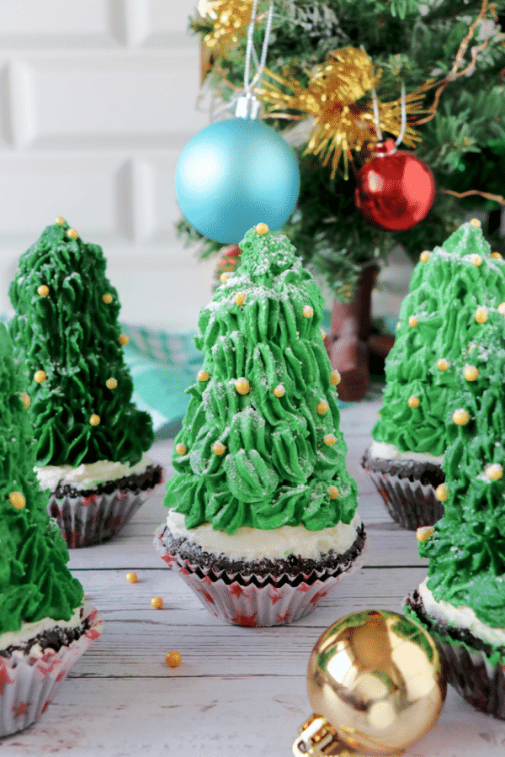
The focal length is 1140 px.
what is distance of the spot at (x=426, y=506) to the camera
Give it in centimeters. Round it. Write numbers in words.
Forty-five centimetres.
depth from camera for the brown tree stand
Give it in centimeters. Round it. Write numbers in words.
Sixty-two centimetres.
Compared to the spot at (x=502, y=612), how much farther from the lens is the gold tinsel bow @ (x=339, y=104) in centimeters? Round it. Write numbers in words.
Fifteen centimetres.
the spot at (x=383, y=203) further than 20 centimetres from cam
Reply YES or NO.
YES.
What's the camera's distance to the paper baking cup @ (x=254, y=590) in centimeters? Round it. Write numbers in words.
Thirty-eight centimetres.
